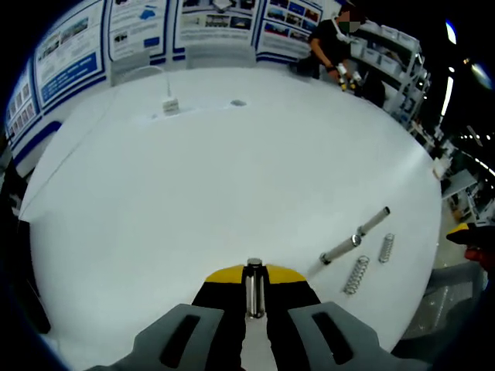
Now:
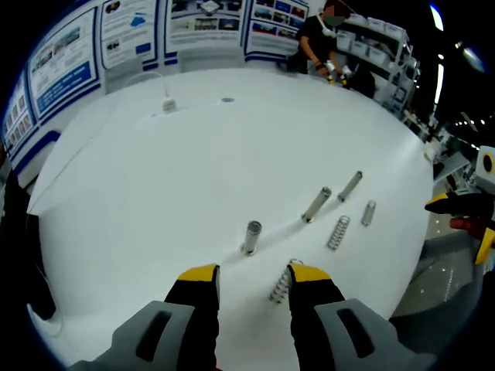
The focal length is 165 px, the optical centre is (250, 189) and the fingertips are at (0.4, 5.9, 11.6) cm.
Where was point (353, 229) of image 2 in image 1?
[370, 268]
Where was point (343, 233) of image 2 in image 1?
[362, 274]
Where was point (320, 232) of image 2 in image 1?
[338, 274]
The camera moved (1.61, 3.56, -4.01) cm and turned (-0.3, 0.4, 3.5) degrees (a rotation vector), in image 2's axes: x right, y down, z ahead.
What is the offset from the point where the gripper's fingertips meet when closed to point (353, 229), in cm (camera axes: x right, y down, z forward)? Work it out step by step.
Match in image 1: (370, 268)
Lens distortion: too large to triangulate
Depth ≈ 19.9 cm
Right of the camera ≈ 15.0 cm
Down from the camera ≈ 5.7 cm
From the fingertips = (right, down, depth) - fingertips = (15.0, 5.7, 19.9) - (0.4, 5.9, 11.6) = (14.6, -0.2, 8.3) cm
Is that point where the fingertips would close? no
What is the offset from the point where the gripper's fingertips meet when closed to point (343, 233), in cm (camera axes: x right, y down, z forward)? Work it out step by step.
Match in image 1: (362, 274)
Lens distortion: too large to triangulate
Depth ≈ 18.7 cm
Right of the camera ≈ 12.4 cm
Down from the camera ≈ 5.8 cm
From the fingertips = (right, down, depth) - fingertips = (12.4, 5.8, 18.7) - (0.4, 5.9, 11.6) = (12.0, -0.1, 7.1) cm
Is that point where the fingertips would close? no
